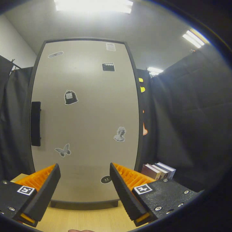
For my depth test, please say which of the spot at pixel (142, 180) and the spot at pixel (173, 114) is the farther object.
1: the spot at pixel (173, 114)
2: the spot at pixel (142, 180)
1
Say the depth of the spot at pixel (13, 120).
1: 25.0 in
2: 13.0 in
1
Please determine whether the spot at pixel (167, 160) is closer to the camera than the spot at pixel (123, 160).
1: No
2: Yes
1
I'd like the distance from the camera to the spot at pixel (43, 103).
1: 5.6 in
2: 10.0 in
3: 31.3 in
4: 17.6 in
2
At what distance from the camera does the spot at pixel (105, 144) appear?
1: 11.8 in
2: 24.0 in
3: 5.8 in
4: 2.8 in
1
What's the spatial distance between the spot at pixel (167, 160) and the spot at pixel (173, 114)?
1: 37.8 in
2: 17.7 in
2
